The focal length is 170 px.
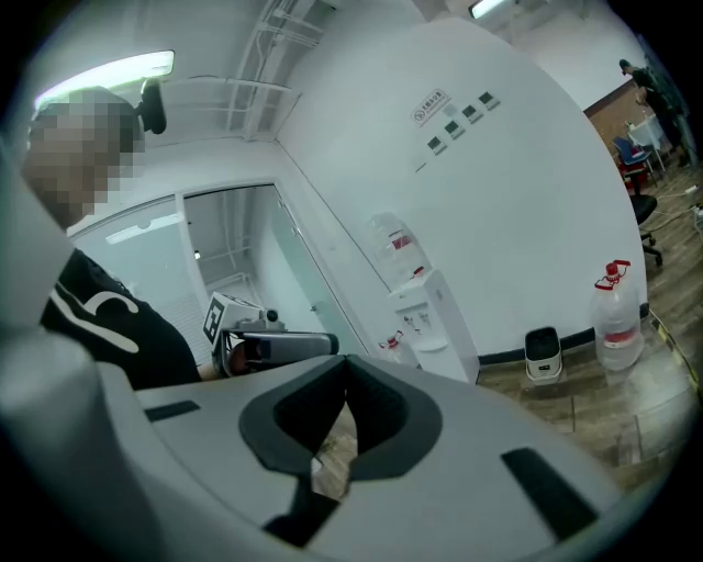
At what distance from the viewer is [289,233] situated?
1.716m

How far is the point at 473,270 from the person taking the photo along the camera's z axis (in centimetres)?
88.6

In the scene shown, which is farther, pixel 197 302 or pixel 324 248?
pixel 324 248

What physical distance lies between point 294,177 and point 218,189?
872 millimetres

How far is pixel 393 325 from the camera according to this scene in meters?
1.454

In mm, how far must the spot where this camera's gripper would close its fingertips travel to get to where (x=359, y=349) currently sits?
1564

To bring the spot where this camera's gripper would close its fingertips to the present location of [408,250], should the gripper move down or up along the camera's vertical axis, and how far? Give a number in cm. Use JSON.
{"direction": "up", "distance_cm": 22.9}

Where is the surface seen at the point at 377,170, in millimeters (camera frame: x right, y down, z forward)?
(195, -791, 1084)

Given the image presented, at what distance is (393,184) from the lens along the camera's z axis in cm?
104.7

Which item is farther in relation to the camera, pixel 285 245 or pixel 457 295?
pixel 285 245

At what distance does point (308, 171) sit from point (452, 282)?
1.740 meters

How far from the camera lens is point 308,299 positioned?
6.372 feet

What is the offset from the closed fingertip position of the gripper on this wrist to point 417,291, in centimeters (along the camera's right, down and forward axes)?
(38.8, 2.0, 79.5)

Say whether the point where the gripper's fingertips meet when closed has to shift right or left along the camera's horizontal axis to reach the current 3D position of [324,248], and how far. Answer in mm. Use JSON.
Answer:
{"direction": "left", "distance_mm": 250}

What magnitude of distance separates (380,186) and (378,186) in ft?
0.067

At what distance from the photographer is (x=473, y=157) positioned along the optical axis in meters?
0.657

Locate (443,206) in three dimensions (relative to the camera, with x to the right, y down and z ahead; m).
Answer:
(0.562, -0.436, 0.888)

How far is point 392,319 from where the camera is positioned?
1460 millimetres

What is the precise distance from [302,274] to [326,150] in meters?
1.292

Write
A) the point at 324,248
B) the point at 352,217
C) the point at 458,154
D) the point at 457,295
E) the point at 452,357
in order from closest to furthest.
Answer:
the point at 458,154 → the point at 452,357 → the point at 457,295 → the point at 352,217 → the point at 324,248

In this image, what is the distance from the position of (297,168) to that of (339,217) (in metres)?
0.951

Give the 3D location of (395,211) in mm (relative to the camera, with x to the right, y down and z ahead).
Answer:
(322, -480, 1113)

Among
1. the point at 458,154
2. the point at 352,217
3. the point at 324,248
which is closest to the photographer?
the point at 458,154

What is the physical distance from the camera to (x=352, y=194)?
131.8 centimetres

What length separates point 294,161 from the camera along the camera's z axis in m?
1.683

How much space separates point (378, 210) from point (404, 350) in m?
1.140
